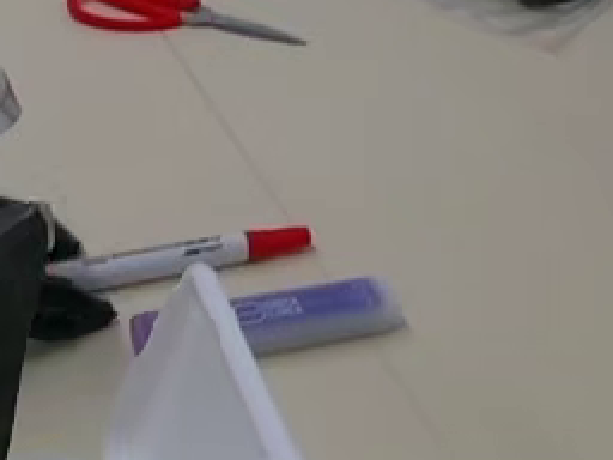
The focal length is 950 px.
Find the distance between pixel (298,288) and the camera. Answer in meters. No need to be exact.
It's roughly 0.40m from the lens.
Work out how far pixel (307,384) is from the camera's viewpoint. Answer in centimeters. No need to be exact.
Depth: 38cm.
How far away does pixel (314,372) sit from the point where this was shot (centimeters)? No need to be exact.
Depth: 39cm.
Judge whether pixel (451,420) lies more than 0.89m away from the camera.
no
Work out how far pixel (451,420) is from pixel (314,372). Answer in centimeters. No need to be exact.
About 6cm, straight-line.
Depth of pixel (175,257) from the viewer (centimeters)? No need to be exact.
I'd say 43cm.
